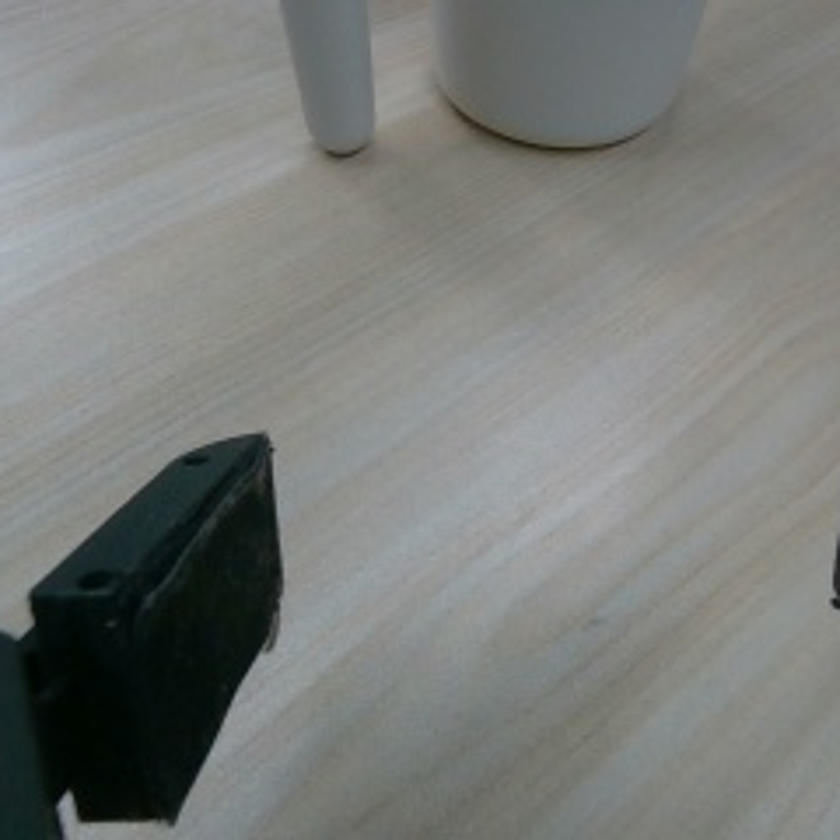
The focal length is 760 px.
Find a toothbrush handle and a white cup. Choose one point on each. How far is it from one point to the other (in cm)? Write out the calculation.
Toothbrush handle: at (344, 96), depth ≈ 18.2 cm
White cup: at (558, 68), depth ≈ 18.5 cm
Gap in the image plane ≈ 5.2 cm
Depth gap = 18.5 - 18.2 = 0.3 cm
Straight-line distance = √(gap in the image plane² + depth gap²) = √(5.2² + 0.3²) = 5.2 cm
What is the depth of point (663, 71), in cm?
20.1
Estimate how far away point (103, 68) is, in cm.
21.1
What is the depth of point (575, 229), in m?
0.188
